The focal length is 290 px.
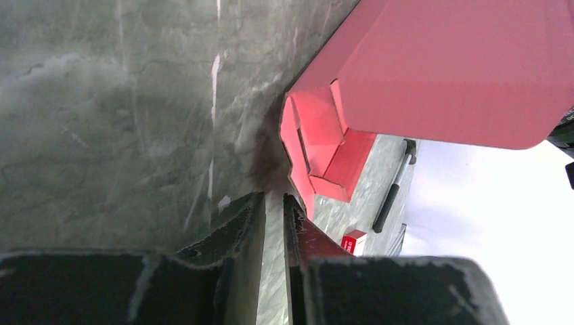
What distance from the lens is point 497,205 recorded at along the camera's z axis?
612mm

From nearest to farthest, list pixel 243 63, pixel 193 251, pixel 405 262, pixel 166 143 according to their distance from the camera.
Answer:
pixel 405 262 → pixel 193 251 → pixel 166 143 → pixel 243 63

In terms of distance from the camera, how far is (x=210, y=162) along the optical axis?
0.392ft

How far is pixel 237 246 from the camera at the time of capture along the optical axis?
81 mm

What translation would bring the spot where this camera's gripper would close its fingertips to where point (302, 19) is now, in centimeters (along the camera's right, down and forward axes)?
(1.5, -9.3, 0.2)

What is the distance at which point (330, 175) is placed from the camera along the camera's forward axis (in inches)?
7.49

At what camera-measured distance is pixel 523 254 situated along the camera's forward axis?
1.968ft

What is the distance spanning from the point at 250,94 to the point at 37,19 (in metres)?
0.077

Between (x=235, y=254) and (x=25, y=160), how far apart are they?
0.055 m

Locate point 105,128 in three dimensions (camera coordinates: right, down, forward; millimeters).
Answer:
(-51, -10, 82)

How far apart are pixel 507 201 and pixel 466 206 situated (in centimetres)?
7.5

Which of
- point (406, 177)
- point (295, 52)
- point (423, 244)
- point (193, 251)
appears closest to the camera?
point (193, 251)

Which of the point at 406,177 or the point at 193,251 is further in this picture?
the point at 406,177

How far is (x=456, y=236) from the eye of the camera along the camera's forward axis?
2.206ft

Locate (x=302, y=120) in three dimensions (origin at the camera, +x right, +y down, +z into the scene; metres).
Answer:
(0.008, -0.022, 0.144)

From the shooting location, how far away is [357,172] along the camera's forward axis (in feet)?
0.629

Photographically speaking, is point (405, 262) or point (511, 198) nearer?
point (405, 262)

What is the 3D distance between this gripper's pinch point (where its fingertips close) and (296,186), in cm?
1.5

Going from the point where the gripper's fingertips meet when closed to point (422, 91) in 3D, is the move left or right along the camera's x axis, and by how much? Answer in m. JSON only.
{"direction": "right", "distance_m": 0.056}

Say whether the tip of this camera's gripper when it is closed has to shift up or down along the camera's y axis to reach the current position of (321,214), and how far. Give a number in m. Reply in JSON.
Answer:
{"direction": "down", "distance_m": 0.024}

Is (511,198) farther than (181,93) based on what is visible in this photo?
Yes

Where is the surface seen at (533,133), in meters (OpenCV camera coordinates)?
(0.076, -0.010, 0.089)

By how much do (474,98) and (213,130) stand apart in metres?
0.095

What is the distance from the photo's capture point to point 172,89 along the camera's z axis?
0.097 metres

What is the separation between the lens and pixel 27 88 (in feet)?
0.216

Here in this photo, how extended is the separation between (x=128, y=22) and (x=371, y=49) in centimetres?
10.3

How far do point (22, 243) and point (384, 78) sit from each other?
0.125 metres
